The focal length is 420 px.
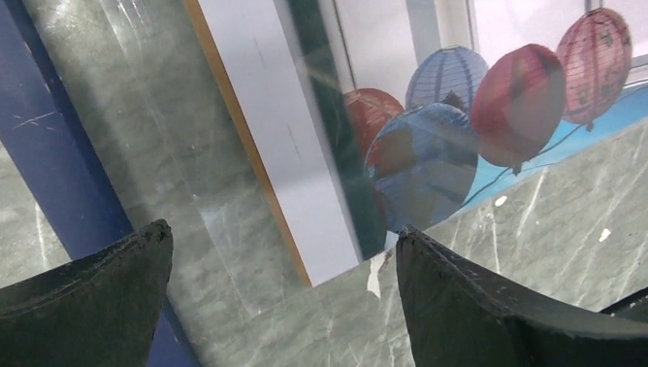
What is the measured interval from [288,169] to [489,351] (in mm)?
124

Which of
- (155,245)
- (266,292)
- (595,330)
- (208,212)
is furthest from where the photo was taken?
(266,292)

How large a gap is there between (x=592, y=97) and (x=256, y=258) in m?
0.202

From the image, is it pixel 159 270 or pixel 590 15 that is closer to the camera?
pixel 159 270

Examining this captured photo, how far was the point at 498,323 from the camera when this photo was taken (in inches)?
2.90

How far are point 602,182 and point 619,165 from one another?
0.015 meters

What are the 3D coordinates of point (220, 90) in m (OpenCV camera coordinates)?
(-0.041, -0.037, 0.164)

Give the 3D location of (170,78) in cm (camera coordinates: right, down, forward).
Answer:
(-5.9, -4.0, 15.6)

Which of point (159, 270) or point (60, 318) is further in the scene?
point (159, 270)

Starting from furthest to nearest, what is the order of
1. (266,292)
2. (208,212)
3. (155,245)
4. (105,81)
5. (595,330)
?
(266,292) → (208,212) → (105,81) → (155,245) → (595,330)

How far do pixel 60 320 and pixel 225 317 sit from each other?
134 mm

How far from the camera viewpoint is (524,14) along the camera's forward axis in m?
0.201

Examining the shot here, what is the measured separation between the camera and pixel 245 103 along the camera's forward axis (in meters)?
0.169

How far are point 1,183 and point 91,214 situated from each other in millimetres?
37

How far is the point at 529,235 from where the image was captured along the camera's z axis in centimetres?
26.8

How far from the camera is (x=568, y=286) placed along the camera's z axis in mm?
305

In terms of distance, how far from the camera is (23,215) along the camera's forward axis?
15.3cm

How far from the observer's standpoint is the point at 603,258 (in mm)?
308

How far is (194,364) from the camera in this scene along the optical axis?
0.652ft

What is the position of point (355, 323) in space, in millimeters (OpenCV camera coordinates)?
(17, 80, 240)

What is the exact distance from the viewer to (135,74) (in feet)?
0.496

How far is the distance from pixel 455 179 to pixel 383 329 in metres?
0.099

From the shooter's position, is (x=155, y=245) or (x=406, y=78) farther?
(x=406, y=78)
